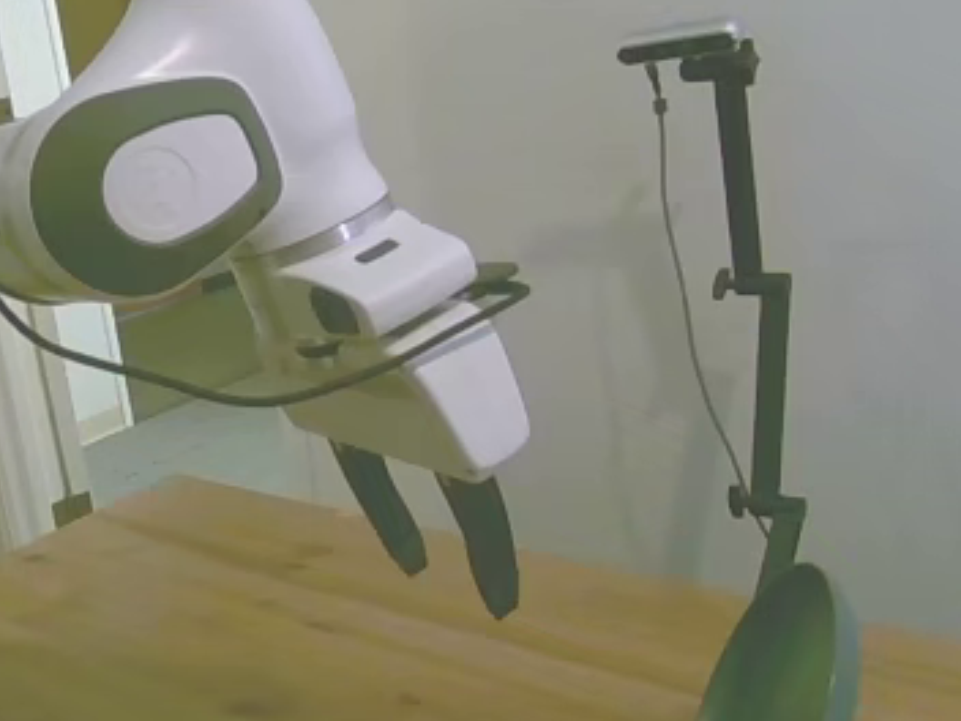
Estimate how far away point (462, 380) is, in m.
0.475
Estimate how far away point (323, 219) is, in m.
0.499
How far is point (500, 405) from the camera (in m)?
0.484
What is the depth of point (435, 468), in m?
0.533
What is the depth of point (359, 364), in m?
0.537
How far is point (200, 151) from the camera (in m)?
0.448
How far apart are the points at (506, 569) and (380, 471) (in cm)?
10.0
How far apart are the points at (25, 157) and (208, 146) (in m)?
0.076
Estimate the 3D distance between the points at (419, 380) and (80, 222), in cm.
15.9
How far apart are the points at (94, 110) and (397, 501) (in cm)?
29.8
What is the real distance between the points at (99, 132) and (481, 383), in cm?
19.6
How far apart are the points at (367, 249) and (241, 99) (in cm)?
9.1
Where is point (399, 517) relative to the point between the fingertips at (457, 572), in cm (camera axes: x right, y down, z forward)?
-3.0, -2.7, 2.7
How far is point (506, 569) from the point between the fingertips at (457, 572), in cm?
5.2
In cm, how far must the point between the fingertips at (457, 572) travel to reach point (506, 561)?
5.4
